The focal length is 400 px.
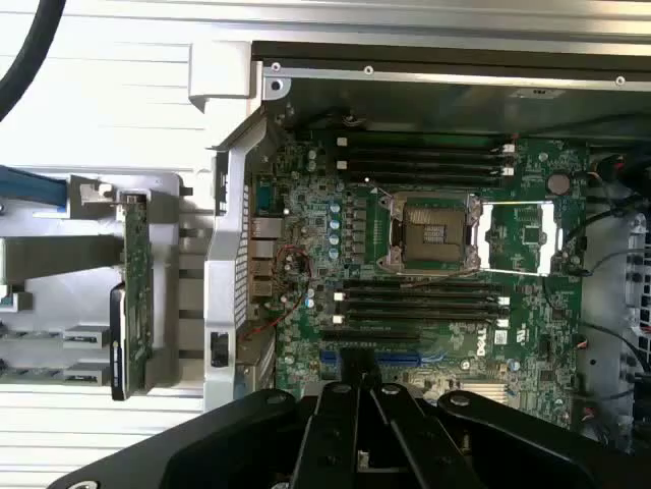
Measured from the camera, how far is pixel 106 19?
1.242 ft

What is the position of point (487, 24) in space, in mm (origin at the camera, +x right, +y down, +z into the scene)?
(155, -213, 378)

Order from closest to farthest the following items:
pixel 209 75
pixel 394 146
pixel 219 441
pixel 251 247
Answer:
pixel 219 441 → pixel 209 75 → pixel 251 247 → pixel 394 146

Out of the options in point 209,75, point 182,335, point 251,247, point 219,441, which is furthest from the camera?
point 182,335

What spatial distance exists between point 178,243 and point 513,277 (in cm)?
32.0

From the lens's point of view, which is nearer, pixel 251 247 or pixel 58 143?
pixel 251 247

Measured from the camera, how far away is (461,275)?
372 mm

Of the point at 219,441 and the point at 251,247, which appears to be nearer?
the point at 219,441

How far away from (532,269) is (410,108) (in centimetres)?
20.1

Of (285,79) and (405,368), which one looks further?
(405,368)

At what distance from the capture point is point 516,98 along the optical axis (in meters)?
0.253

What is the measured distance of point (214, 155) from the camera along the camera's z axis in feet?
0.763

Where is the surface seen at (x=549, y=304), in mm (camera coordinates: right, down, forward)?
(213, 52, 377)

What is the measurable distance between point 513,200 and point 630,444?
236mm

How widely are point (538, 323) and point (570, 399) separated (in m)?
0.081

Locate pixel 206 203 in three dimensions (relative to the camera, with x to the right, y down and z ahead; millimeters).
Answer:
(-114, -44, 385)

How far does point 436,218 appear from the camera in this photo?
370 mm

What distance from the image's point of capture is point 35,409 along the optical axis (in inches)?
15.45

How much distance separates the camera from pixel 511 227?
0.373 m

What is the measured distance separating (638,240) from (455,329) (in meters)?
0.187

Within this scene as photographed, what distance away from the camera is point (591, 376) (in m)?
0.381

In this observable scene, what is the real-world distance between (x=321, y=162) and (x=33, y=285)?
0.299 m

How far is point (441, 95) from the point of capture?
0.245m
